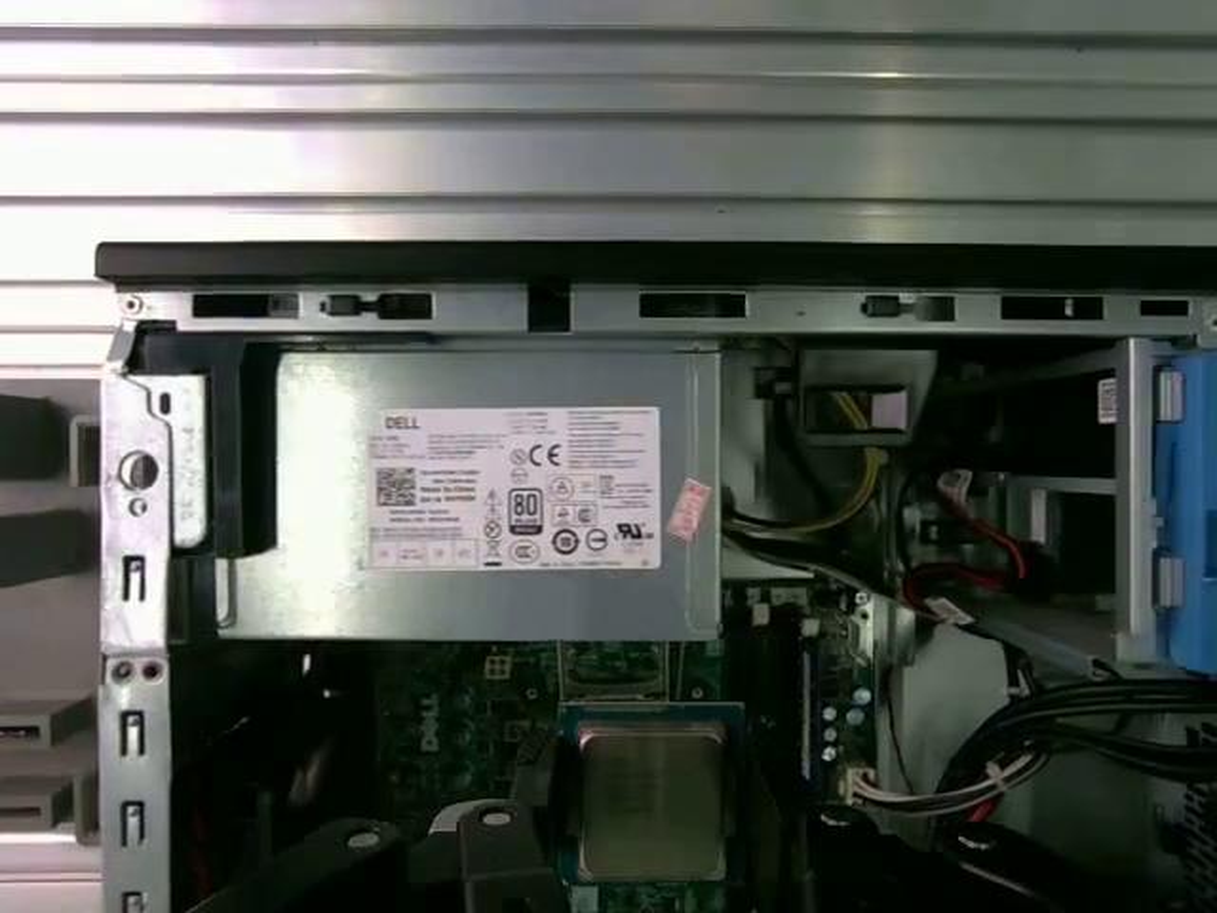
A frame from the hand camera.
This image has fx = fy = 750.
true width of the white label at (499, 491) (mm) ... 42
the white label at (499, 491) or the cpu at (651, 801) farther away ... white label
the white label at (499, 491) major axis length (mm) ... 77
